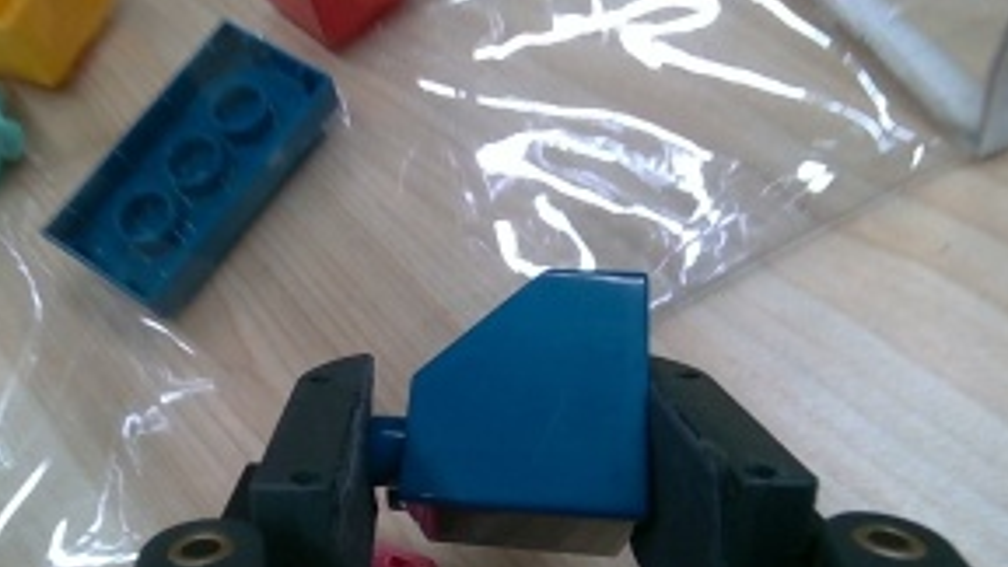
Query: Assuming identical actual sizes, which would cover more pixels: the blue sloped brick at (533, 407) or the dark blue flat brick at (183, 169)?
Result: the blue sloped brick
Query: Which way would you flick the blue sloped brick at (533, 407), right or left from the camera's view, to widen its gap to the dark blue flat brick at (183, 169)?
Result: right
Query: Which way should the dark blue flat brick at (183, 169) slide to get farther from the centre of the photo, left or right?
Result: left
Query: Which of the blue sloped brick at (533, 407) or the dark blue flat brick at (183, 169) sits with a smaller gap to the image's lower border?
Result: the blue sloped brick
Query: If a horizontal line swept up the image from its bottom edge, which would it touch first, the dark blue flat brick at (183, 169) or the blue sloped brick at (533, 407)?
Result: the blue sloped brick
